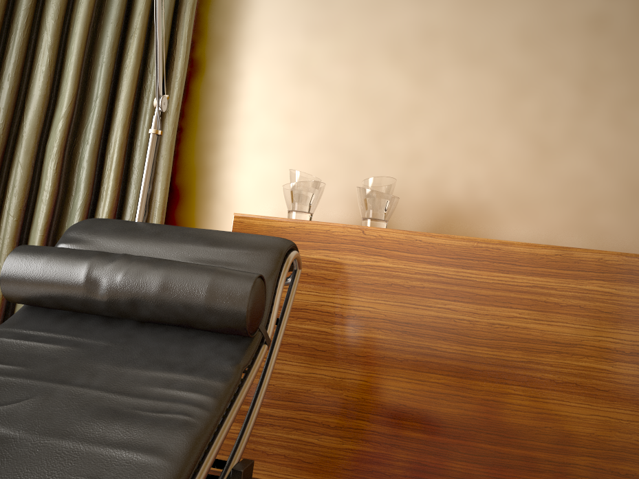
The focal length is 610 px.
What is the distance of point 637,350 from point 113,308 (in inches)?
57.2

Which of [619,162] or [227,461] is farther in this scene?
[619,162]

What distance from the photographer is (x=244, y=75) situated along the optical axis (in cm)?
256

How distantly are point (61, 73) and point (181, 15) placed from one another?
1.74 ft

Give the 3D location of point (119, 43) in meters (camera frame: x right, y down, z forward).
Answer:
(-0.78, -0.76, 2.31)

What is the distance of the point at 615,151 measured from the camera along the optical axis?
7.42 ft

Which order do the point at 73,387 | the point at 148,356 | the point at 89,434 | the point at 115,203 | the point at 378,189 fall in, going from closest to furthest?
the point at 89,434, the point at 73,387, the point at 148,356, the point at 378,189, the point at 115,203

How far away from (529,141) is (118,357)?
5.70ft

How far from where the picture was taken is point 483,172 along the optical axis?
2.34 meters

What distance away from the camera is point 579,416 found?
180 cm

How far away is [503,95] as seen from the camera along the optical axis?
7.73 feet

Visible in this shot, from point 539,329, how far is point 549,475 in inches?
16.0

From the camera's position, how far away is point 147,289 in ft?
4.10

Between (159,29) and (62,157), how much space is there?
0.67 m

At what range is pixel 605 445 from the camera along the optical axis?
1776 millimetres

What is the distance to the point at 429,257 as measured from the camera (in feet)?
6.28

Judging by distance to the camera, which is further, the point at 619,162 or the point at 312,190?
the point at 619,162

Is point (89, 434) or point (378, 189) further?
point (378, 189)

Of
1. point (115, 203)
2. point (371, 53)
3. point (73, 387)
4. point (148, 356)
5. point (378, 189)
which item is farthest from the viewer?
point (371, 53)

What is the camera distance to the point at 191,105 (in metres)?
2.59

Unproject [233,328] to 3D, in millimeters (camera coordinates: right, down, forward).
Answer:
(-172, 176, 1237)

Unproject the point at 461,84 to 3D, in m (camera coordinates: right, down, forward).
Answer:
(0.57, -0.62, 2.39)

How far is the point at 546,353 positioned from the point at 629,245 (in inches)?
27.0
